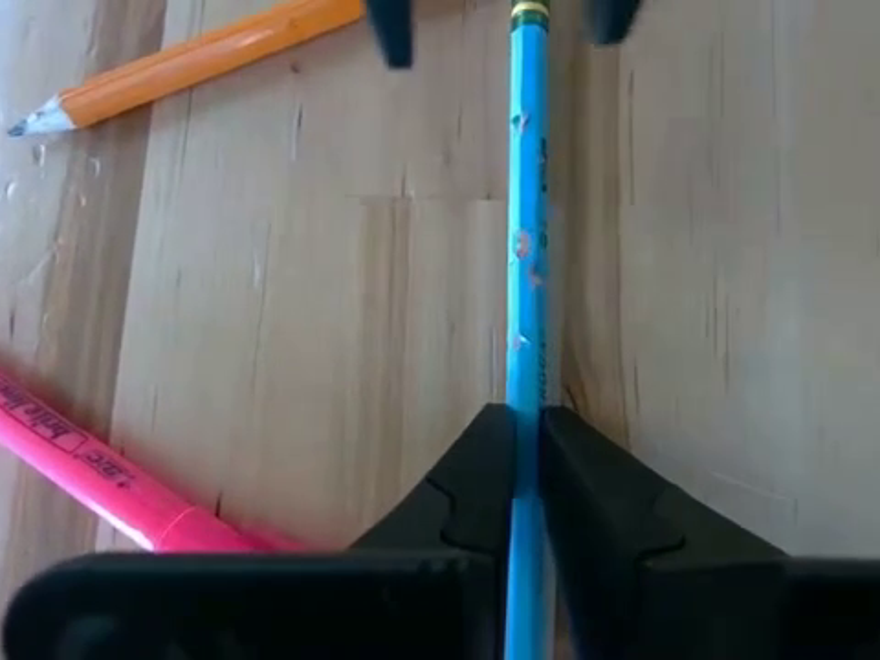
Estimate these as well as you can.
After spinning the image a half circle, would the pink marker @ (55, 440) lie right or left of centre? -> Right.
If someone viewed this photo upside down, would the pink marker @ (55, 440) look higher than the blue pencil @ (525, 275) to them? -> Yes.
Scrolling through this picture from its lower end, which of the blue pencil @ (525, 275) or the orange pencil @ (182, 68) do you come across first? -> The blue pencil.
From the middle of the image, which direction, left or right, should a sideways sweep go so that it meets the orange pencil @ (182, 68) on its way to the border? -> Left.
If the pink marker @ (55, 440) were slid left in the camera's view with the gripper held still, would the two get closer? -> No.
